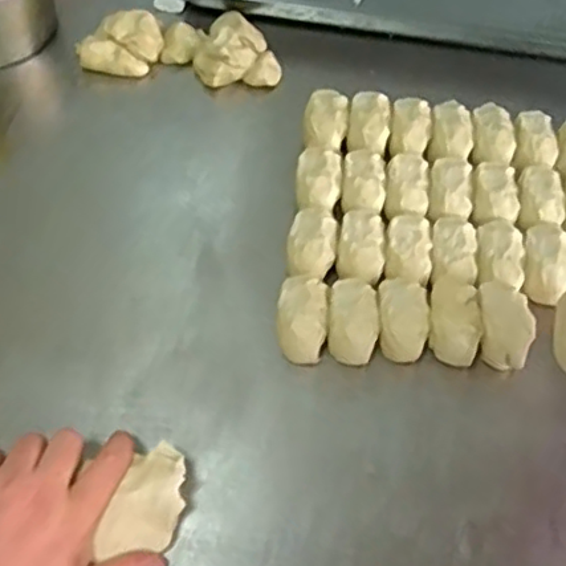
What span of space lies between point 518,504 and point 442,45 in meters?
0.525

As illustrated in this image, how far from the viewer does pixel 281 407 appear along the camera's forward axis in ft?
1.994

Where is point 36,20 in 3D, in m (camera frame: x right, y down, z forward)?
(-0.278, -0.295, 0.837)

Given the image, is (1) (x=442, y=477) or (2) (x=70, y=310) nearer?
(1) (x=442, y=477)

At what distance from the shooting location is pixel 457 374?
633mm

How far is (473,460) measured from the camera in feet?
1.926

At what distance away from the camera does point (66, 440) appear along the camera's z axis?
0.539 m

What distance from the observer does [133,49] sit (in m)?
0.831

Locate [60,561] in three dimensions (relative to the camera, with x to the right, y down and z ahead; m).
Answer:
(-0.142, 0.177, 0.492)

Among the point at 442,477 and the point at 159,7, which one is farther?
the point at 159,7

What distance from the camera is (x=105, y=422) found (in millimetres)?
598

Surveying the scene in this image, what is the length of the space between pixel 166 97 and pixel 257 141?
13.0 cm

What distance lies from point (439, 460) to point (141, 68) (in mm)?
531

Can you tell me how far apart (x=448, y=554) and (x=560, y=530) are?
0.282 ft

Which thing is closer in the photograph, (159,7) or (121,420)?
(121,420)

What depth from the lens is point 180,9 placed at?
904mm

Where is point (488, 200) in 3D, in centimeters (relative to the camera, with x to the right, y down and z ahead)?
(18.9, -7.6, 68.6)

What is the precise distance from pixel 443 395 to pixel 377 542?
0.135 m

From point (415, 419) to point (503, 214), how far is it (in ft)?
0.690

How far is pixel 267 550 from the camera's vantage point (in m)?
0.546

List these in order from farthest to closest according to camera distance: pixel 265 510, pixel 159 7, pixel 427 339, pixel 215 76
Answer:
pixel 159 7, pixel 215 76, pixel 427 339, pixel 265 510

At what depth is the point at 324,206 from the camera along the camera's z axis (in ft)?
2.256

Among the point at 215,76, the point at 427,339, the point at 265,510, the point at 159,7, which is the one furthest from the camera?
the point at 159,7
